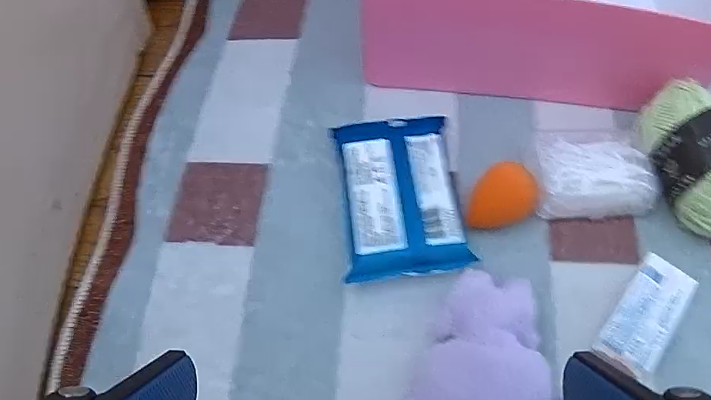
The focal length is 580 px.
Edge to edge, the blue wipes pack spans 7.5 cm.
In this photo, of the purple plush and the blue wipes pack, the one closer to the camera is the purple plush.
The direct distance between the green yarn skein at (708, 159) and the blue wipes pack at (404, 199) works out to 21.3 cm.
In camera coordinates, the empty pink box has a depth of 38.5 cm.
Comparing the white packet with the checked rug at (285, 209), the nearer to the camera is the white packet.
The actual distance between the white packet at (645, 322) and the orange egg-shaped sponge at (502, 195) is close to 12.3 cm.
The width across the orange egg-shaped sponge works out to 4.6 cm.
